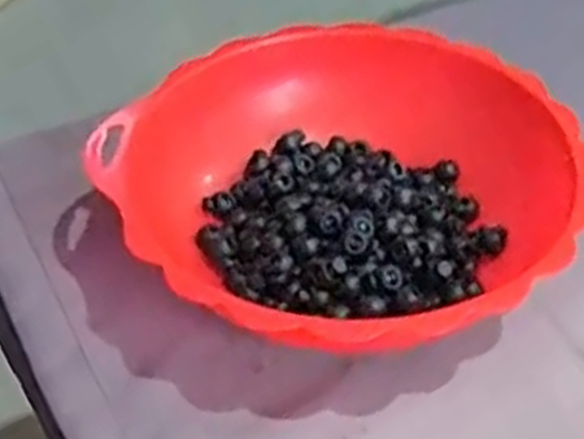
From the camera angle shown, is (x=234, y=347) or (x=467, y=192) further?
(x=467, y=192)

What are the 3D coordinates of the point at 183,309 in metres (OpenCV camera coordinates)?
(-0.058, 0.049, 0.543)

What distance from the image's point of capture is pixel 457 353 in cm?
51.0

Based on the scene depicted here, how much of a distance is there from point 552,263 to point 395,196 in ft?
0.37

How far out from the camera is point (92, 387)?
0.50 meters

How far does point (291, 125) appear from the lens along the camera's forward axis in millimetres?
607

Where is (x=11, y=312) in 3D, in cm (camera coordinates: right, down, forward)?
(-15.3, 5.1, 55.6)

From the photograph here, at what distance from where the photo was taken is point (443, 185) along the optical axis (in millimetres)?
589

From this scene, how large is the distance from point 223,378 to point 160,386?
0.108 feet

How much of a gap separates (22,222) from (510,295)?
30.1 centimetres

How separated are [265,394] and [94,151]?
0.15 m

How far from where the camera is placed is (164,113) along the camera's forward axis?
56.5 cm

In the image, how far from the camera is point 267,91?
59.5cm

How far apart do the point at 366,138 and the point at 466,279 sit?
147mm

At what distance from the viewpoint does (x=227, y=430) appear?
47.5cm

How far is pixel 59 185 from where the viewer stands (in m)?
0.61

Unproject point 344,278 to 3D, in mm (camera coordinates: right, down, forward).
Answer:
(27, 30, 496)

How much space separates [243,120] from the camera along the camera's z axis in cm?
59.3

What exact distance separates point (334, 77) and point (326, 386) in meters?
0.20
